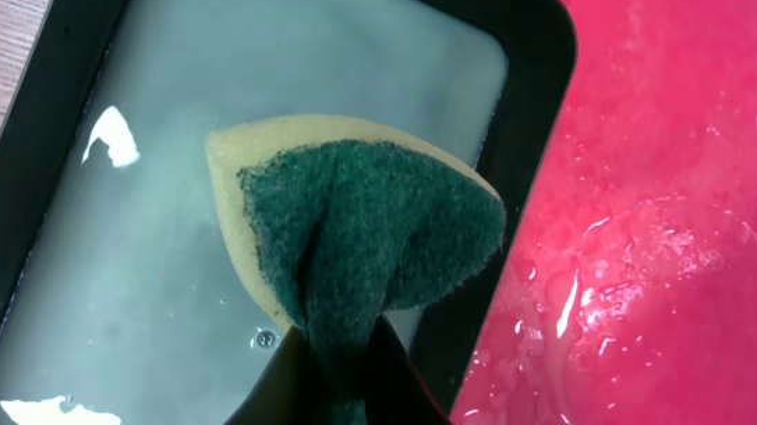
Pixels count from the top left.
**Tell me how far the end effector's fingertips are from the sponge @ column 363, row 218. [centimetres] Number only.**
3

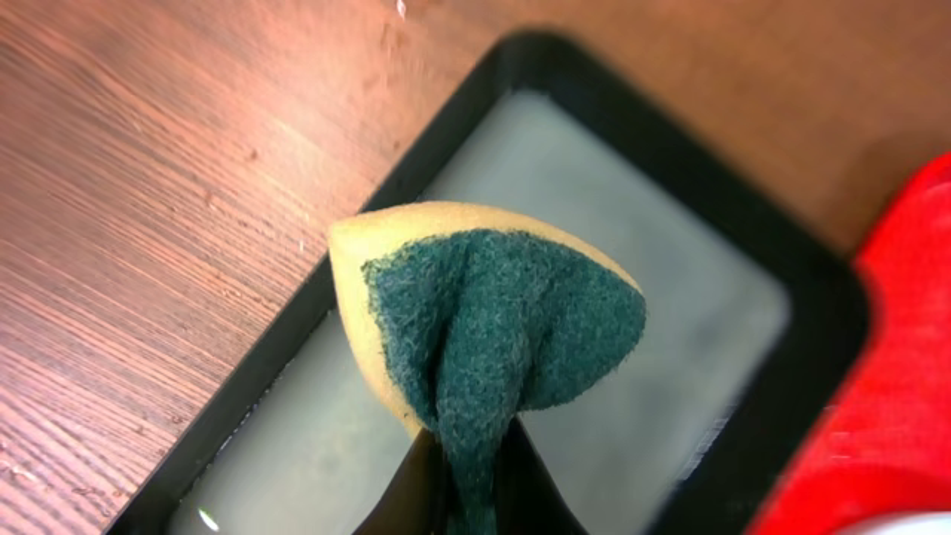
**Tell me how far the end effector's fingertips are from the sponge @ column 494, row 311. [centimetres] Number only.**
3

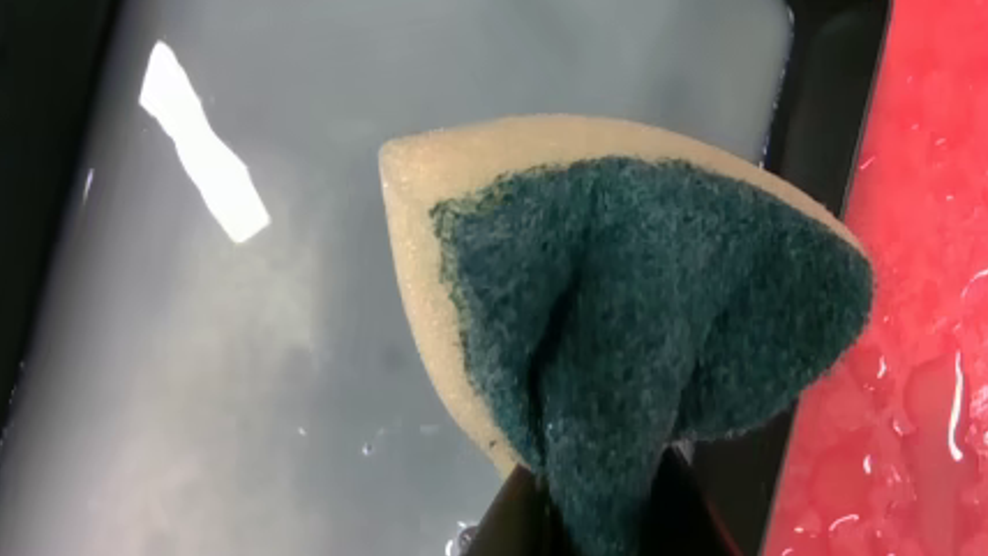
**Tell me how far the end effector's fingertips are from the sponge @ column 638, row 284. [centimetres] Number only.**
3

